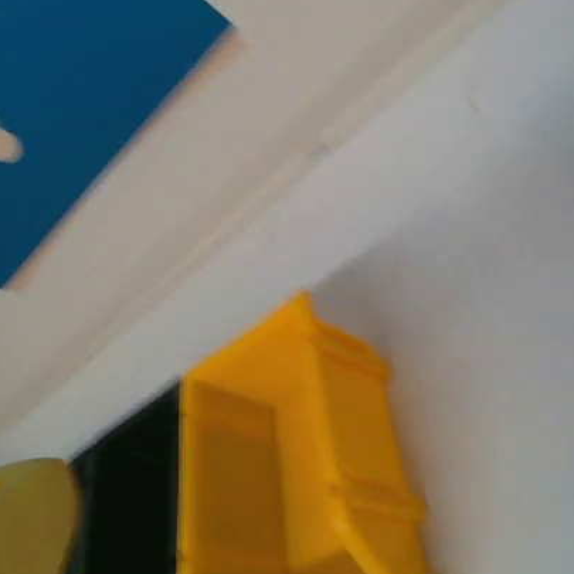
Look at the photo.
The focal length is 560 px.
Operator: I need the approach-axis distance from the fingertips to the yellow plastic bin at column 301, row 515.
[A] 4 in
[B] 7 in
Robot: [B]
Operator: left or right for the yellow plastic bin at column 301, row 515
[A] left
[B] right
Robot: [A]
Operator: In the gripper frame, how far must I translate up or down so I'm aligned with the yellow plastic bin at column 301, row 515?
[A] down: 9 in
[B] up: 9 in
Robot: [A]
